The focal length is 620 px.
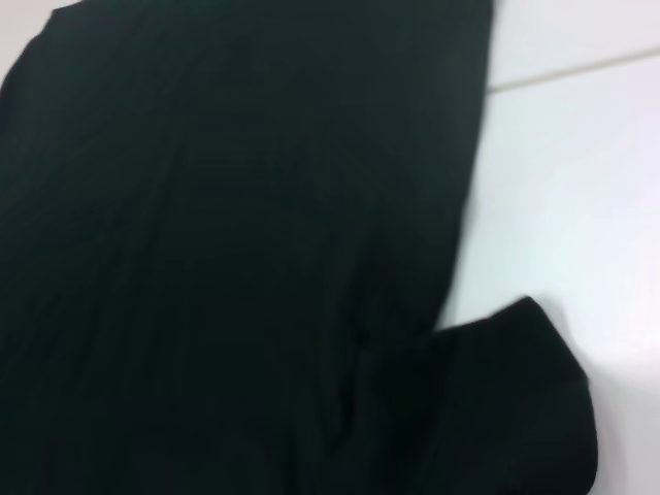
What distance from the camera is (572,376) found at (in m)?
0.233

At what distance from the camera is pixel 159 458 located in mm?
303

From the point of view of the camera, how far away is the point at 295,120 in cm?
40.4

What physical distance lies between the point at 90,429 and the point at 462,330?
206 millimetres

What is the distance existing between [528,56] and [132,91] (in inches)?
13.15

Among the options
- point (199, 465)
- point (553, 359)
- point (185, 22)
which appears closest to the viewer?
point (553, 359)

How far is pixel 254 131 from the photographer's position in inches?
16.47

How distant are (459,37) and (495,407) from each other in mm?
230

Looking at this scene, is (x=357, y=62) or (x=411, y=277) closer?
(x=411, y=277)

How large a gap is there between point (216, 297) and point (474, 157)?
158mm

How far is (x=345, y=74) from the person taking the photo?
15.96 inches

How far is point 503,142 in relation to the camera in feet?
1.031

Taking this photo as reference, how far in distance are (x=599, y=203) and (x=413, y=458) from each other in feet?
0.438

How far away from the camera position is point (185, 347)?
33.6cm

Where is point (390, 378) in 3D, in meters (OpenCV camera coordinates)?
(0.023, 0.055, 0.265)

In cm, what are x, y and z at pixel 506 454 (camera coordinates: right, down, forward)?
(6.2, 7.4, 22.8)

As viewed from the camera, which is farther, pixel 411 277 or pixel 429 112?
pixel 429 112

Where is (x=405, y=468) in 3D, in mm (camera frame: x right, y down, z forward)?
(27, 85, 244)

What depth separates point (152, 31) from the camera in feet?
1.884

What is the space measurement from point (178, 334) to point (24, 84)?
1.438 ft

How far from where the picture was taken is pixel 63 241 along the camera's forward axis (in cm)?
45.0

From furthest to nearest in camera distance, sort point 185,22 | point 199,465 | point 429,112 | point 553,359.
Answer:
point 185,22 → point 429,112 → point 199,465 → point 553,359

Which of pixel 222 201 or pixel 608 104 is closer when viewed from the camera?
pixel 608 104
